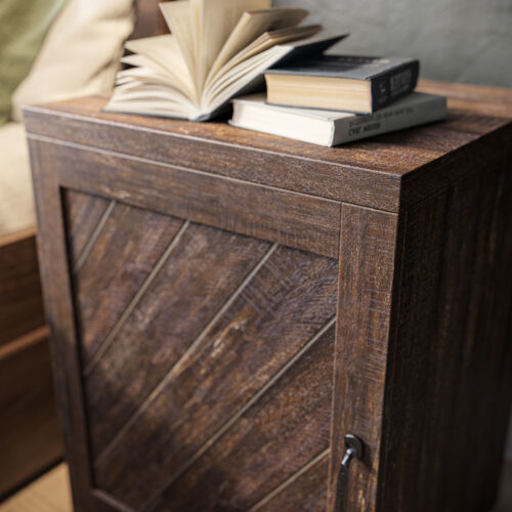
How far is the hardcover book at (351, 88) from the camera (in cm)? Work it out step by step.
Edges: (265, 78), (415, 87)
True span ~ 18.1 cm
Apparent span = sqrt((415 - 265)**2 + (87 - 78)**2) = 150 px
Focal length ~ 630 px
Distance from the camera = focal length * true span / apparent span = 630 * 18.1 / 150 = 76.0 cm
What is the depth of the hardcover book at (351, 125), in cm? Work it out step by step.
Edges: (229, 122), (443, 118)
True span ~ 26.1 cm
Apparent span = sqrt((443 - 229)**2 + (122 - 118)**2) = 214 px
Distance from the camera = focal length * true span / apparent span = 630 * 26.1 / 214 = 76.8 cm
